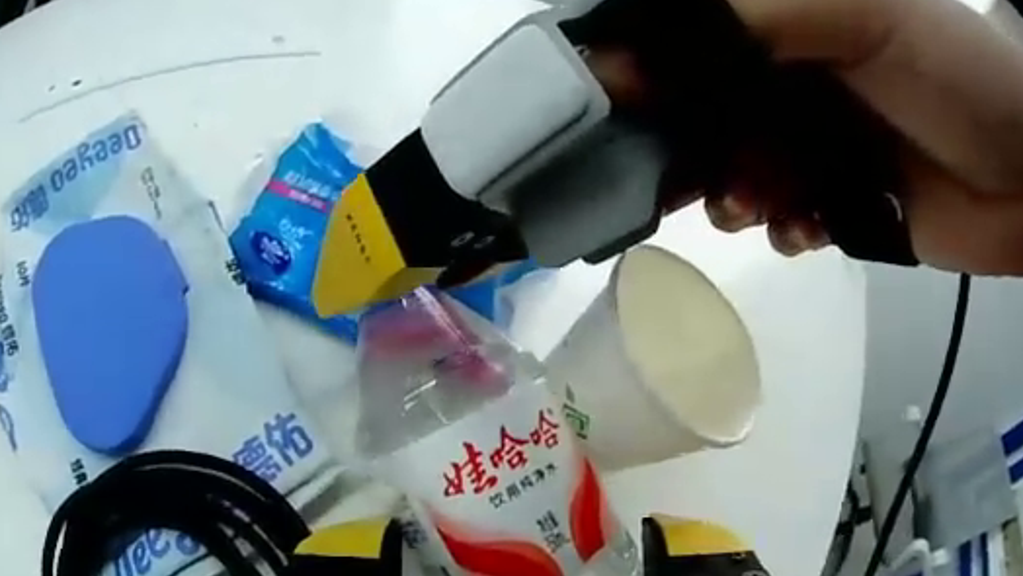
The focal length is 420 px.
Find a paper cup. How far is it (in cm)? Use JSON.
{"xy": [653, 375], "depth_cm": 10.1}
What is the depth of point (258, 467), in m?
0.104
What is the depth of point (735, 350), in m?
0.126
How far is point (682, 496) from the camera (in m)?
0.187
